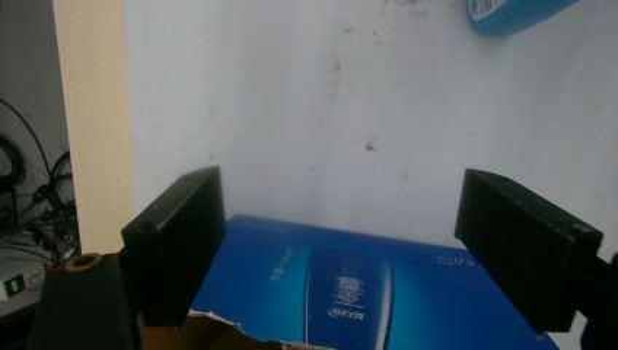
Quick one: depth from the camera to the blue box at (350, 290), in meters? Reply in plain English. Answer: The blue box at (350, 290) appears at a camera distance of 0.211 m.
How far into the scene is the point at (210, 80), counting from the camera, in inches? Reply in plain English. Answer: The point at (210, 80) lies at roughly 11.8 in from the camera.
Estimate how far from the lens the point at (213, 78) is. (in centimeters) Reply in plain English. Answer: Along the camera's viewing axis, the point at (213, 78) is 29.8 cm out.
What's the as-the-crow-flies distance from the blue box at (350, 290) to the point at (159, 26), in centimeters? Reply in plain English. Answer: Straight-line distance, the blue box at (350, 290) to the point at (159, 26): 28.7 cm.
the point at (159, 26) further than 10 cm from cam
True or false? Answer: True.
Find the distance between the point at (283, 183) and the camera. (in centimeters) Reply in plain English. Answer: The point at (283, 183) is at a depth of 31.1 cm.
